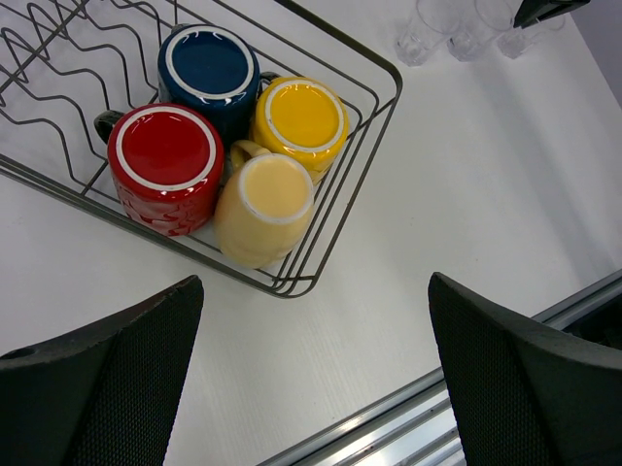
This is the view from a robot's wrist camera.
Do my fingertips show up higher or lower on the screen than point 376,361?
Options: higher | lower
higher
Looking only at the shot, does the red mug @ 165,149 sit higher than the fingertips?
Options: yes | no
yes
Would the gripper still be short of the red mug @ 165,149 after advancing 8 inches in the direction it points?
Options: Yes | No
No
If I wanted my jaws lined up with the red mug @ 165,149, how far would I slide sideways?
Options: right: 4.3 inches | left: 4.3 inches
left: 4.3 inches
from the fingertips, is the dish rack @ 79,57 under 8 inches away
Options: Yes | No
No
